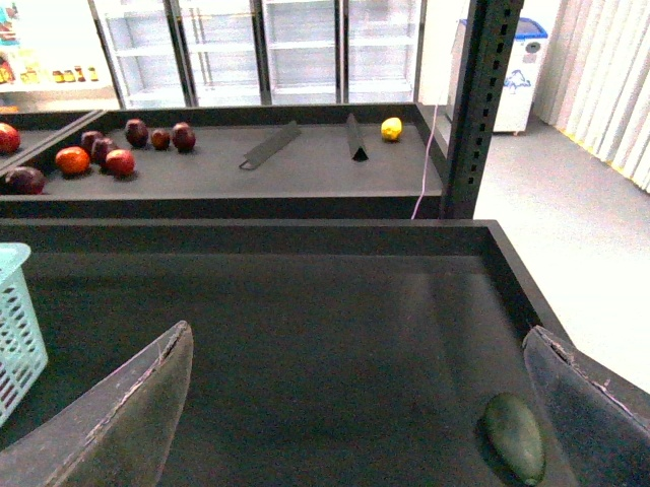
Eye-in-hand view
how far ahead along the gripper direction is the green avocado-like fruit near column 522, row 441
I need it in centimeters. About 19.9 cm.
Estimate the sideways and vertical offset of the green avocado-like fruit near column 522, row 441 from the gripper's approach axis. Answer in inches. 8.2 in to the right; 13.2 in down.
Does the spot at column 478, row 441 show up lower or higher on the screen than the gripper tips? Lower.
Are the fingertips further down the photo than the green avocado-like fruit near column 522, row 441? No.
